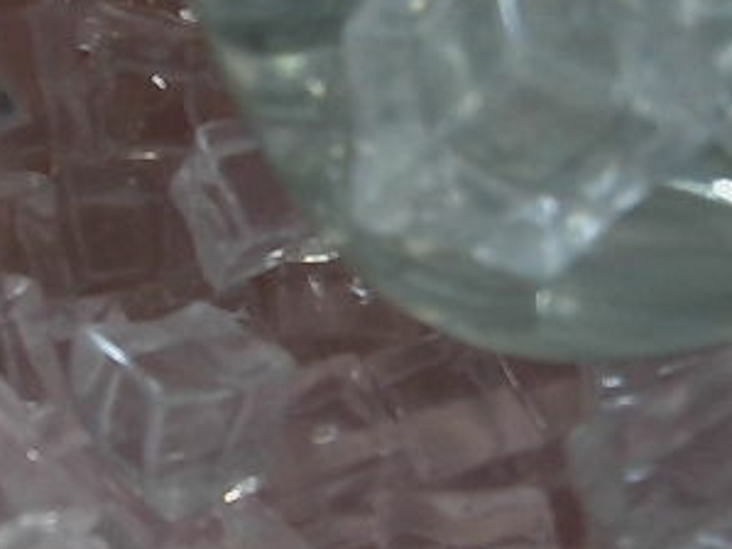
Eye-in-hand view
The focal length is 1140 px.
3D dist the spot at pixel x=317, y=77 to the spot at pixel x=224, y=1:
2 cm
the spot at pixel x=554, y=349 distance from viewpoint:
15 cm
the spot at pixel x=275, y=67 camera depth:
16 cm
